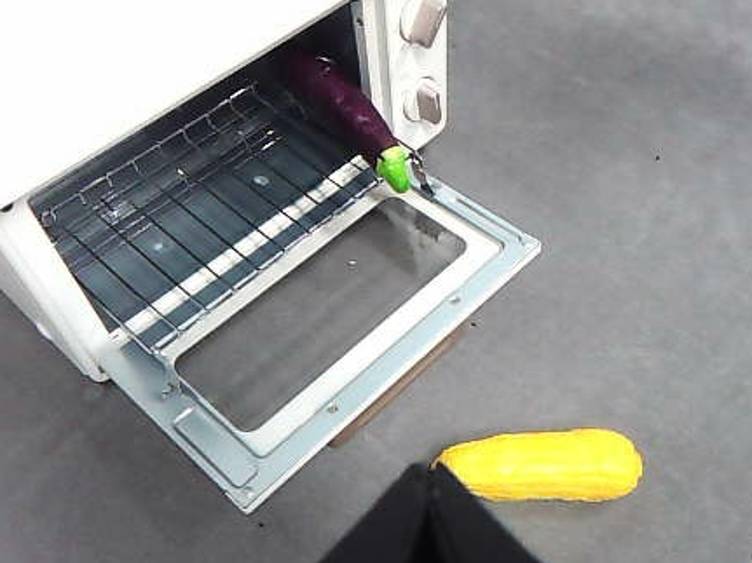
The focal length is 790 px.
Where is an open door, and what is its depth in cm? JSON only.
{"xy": [328, 332], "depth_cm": 60.9}
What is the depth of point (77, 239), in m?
0.618
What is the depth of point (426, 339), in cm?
54.7
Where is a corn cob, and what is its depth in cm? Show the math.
Location: (540, 466)
Opposite edges: (538, 433), (538, 501)
Size in the image = 501 − 433 = 68 px
Actual size ≈ 4.3 cm
Distance = focal length × actual size ÷ size in the image = 790 × 4.3 ÷ 68 = 50.0 cm
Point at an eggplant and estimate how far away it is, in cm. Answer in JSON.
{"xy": [348, 115], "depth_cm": 58.1}
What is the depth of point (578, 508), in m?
0.523
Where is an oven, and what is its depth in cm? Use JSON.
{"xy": [119, 33], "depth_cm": 49.0}
